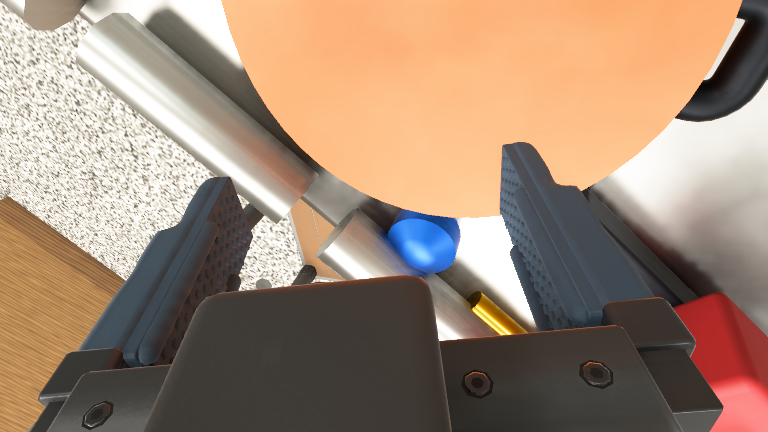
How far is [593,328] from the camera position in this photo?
0.235ft

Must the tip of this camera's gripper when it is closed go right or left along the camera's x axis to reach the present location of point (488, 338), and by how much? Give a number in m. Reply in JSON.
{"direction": "right", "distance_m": 0.023}

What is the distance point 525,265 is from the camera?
0.428 ft

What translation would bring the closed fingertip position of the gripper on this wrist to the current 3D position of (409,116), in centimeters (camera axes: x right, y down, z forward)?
(1.9, -4.6, 7.8)

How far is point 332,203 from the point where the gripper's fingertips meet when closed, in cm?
31.1

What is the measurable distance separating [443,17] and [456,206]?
0.107 metres

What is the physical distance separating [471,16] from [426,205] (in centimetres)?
11.1

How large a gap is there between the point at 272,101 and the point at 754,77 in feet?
0.790

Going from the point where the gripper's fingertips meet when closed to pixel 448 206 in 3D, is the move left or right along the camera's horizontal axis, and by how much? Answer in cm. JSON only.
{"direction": "right", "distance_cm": 4.5}

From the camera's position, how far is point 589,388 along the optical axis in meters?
0.063

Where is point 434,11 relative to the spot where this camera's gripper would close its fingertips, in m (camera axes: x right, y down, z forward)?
(0.029, -0.086, 0.043)

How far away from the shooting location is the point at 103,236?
2.317 m

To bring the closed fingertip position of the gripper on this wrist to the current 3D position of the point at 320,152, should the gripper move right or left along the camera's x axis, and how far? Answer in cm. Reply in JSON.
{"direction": "left", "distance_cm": 3.4}

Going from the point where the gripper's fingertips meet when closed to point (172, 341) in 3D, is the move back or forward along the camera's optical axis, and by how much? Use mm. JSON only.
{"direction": "back", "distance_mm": 51}

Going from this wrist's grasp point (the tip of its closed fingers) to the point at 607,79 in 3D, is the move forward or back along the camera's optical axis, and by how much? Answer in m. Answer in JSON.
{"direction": "forward", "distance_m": 0.036}

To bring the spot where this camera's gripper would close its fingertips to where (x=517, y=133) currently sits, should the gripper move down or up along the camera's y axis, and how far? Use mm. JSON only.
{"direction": "up", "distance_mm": 34}

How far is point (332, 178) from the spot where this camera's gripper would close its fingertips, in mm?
292

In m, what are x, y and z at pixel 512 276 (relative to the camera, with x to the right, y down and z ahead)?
(0.132, 0.062, 0.444)

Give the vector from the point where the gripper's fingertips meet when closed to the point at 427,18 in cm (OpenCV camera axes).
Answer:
(2.6, -8.5, 4.5)

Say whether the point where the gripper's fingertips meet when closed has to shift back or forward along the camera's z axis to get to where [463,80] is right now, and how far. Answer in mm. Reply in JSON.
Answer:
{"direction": "forward", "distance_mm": 57}
